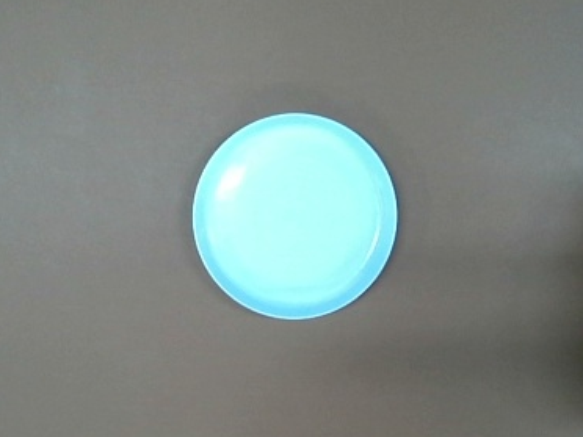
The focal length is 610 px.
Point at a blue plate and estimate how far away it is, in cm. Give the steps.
Position in the image: (293, 198)
Endpoints: (262, 314), (327, 119)
Size in pixels = √((327 − 262)² + (314 − 119)²) = 206 px
Real size ≈ 18.5 cm
Depth = focal length × real size ÷ size in pixels = 610 × 18.5 ÷ 206 = 54.8 cm
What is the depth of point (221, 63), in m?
0.547
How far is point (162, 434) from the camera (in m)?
0.606
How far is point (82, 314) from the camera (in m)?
0.587
